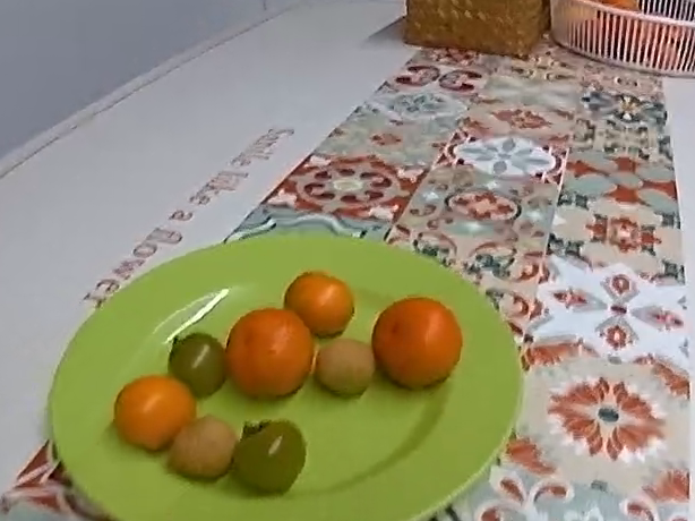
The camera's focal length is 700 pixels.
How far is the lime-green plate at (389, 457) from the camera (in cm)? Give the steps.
Physical size ≈ 21.8 cm
Opposite edges: (50, 397), (518, 397)
Size in the image = 518 - 50 = 468 px
Depth = focal length · physical size / size in the image = 700 · 21.8 / 468 = 32.6 cm
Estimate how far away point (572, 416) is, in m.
0.322
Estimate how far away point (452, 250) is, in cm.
43.6
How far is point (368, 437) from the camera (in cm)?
30.9
